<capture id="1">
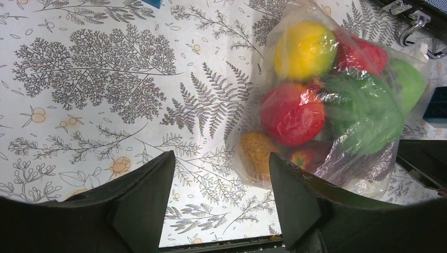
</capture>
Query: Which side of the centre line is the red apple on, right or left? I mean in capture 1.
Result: right
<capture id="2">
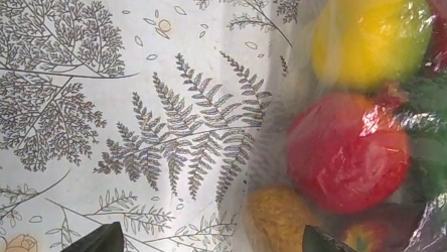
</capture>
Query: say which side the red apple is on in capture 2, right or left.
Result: right
